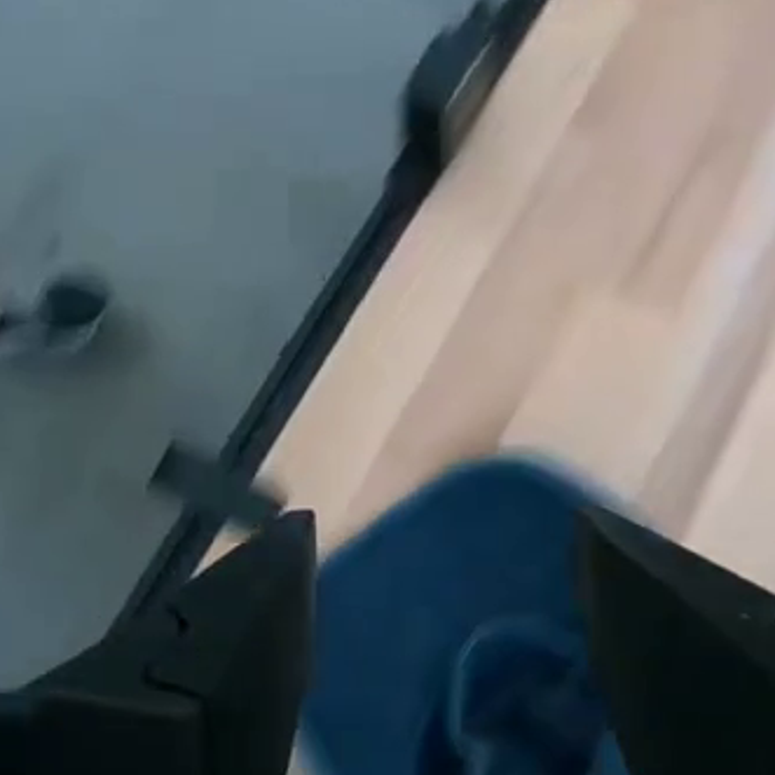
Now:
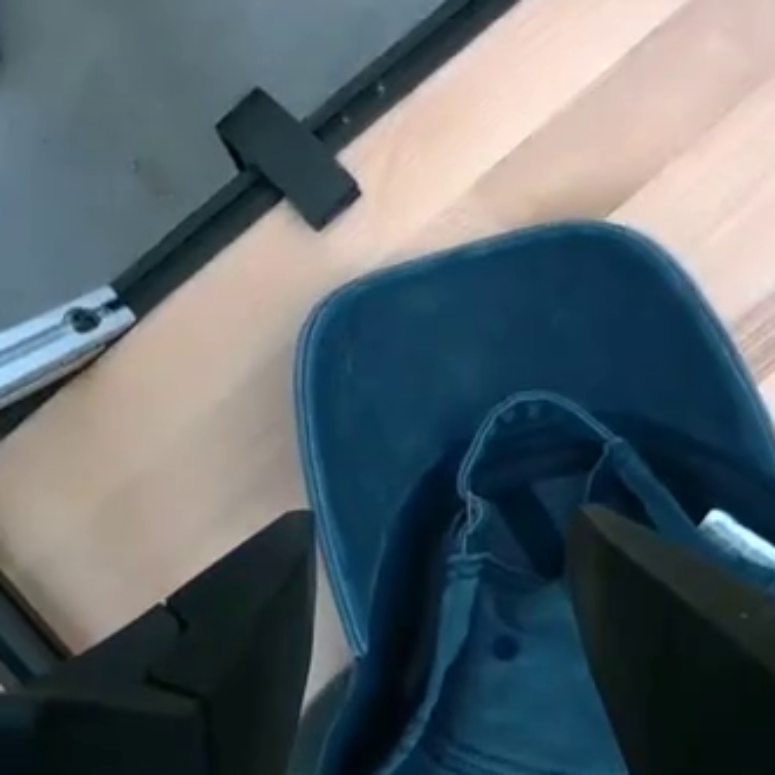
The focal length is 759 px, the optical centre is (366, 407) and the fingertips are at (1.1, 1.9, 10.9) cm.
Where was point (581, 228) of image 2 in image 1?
[478, 465]
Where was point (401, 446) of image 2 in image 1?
[395, 710]
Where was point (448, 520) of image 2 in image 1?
[460, 774]
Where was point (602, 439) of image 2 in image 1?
[567, 654]
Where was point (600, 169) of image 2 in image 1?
[478, 411]
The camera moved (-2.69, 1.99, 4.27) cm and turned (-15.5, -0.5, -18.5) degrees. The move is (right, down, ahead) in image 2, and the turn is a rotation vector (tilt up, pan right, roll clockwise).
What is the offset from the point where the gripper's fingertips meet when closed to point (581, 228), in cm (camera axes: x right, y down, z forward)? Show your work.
In image 1: (478, 465)
Lens distortion: small
Corrected for the turn = (478, 465) rotated by (15.5, 0.5, 18.5) degrees = (495, 296)
Shift in x = 495 - 581 = -86 px
Pixels from centre = 495 - 366 = 129 px
Depth = (focal length * move right - pixels from centre * move ahead) / shift = (759 * (-2.69) - 129 * 4.27) / (-86) = (-2041.71 - 550.83) / (-86) = -2592.54 / (-86) = 30.1 cm
Right of the camera = (x - centre x) * depth / focal length = (581 - 366) * 30.1 / 759 = 8.5 cm
Down from the camera = (y - centre y) * depth / focal length = (228 - 407) * 30.1 / 759 = -7.1 cm
From the fingertips = (right, down, depth) - fingertips = (8.5, -7.1, 30.1) - (1.1, 1.9, 10.9) = (7.4, -9.0, 19.2) cm
Between the fingers? no
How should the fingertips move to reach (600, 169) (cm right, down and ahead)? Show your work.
In image 1: (478, 411)
Lens distortion: small
Corrected for the turn = (478, 411) rotated by (15.5, 0.5, 18.5) degrees = (514, 243)
Shift in x = 514 - 600 = -86 px
Pixels from centre = 514 - 366 = 148 px
Depth = (focal length * move right - pixels from centre * move ahead) / shift = (759 * (-2.69) - 148 * 4.27) / (-86) = (-2041.71 - 631.96) / (-86) = -2673.67 / (-86) = 31.1 cm
Right of the camera = (x - centre x) * depth / focal length = (600 - 366) * 31.1 / 759 = 9.6 cm
Down from the camera = (y - centre y) * depth / focal length = (169 - 407) * 31.1 / 759 = -9.8 cm
From the fingertips = (right, down, depth) - fingertips = (9.6, -9.8, 31.1) - (1.1, 1.9, 10.9) = (8.5, -11.7, 20.2) cm
Between the fingers? no
